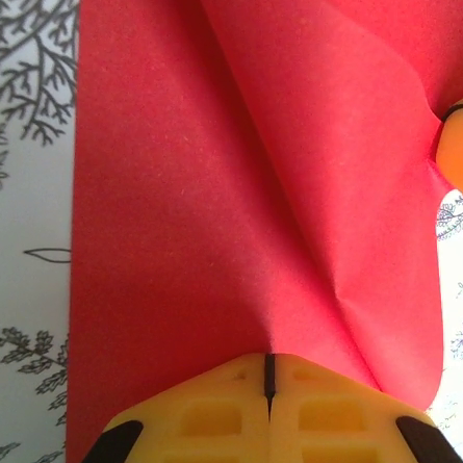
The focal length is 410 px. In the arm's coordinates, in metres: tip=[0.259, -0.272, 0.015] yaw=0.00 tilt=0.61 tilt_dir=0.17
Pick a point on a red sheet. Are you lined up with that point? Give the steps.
Red sheet: at (259, 193)
Going straight down, the gripper lands at: (264, 369)
Gap right in the image ~ -0.002 m
Gap up in the image ~ 0.043 m
Image right, in the arm's axes = (cos(yaw), sin(yaw)) = (cos(0.00), sin(0.00)) = (1.000, 0.000)
Image up, in the arm's axes = (-sin(yaw), cos(yaw)) = (0.000, 1.000)
Move = gap right * image right + gap up * image up = -0.002 * (1.000, 0.000) + 0.043 * (0.000, 1.000) = (-0.002, 0.043) m
Goal = tip + move = (0.259, -0.272) + (-0.002, 0.043) = (0.257, -0.229) m
Distance to move = sqrt((-0.002)**2 + 0.043**2) = 0.043 m
Lined up (within 0.02 m)? 0.043 >= 0.02, so no
